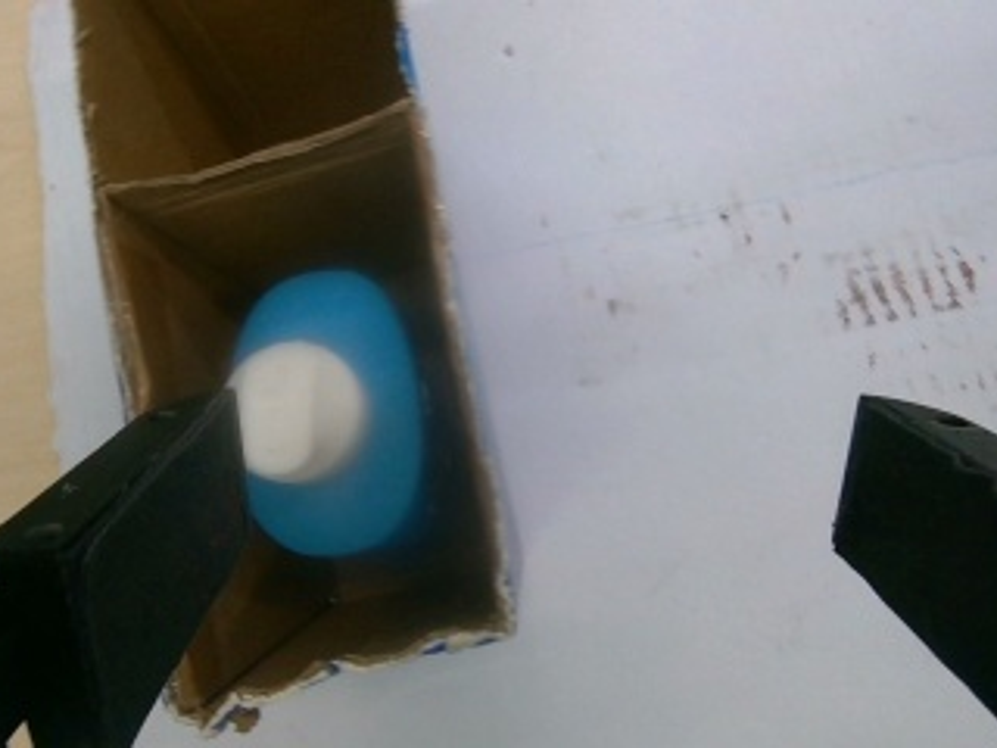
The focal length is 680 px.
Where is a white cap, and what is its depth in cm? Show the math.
Position in the image: (303, 406)
Endpoints: (291, 345), (314, 480)
Span in pixels = √((314 − 291)² + (480 − 345)²) = 137 px
Physical span ≈ 3.1 cm
Distance = focal length × physical span ÷ span in pixels = 680 × 3.1 ÷ 137 = 15.4 cm
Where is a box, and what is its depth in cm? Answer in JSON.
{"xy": [263, 63], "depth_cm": 30.5}
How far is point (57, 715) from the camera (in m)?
0.063
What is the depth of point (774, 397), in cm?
34.0
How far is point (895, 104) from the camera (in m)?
0.357
